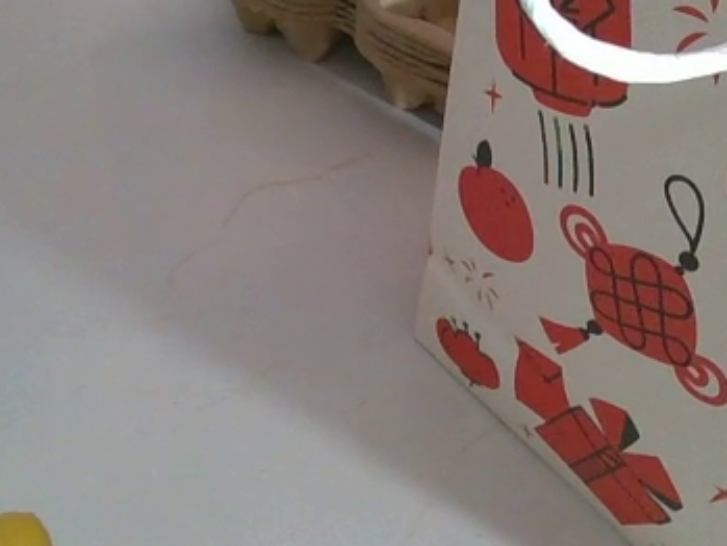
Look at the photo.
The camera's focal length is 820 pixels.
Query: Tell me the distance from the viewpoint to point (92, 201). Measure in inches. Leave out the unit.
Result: 16
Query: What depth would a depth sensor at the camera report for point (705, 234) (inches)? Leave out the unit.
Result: 7
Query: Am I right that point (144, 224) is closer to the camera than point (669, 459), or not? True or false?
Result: False
